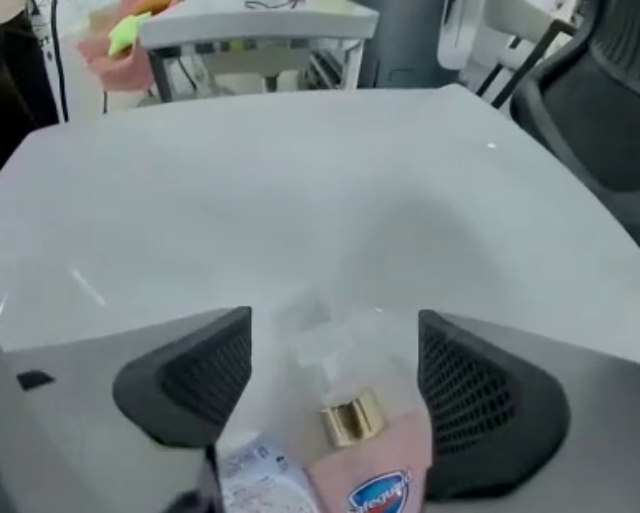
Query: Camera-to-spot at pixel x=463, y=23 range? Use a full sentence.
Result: The spot at pixel x=463, y=23 has a depth from the camera of 65.4 cm.
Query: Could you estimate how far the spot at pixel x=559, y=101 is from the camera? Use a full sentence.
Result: The distance from the camera to the spot at pixel x=559, y=101 is 21.8 cm.
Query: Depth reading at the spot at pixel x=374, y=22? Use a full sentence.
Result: The spot at pixel x=374, y=22 sits 35.0 cm from the camera.
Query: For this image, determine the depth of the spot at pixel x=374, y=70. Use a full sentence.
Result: In this image, the depth of the spot at pixel x=374, y=70 is roughly 79.5 cm.
